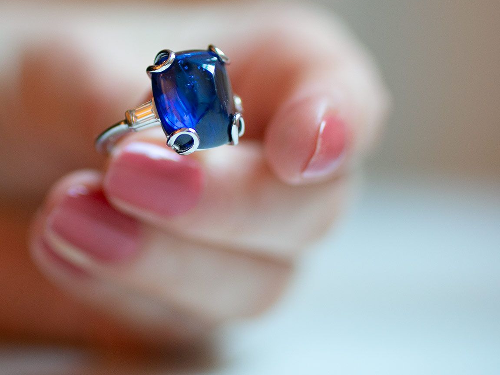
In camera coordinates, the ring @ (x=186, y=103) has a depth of 12.1 cm.
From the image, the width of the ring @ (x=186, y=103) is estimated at 2.0 cm.
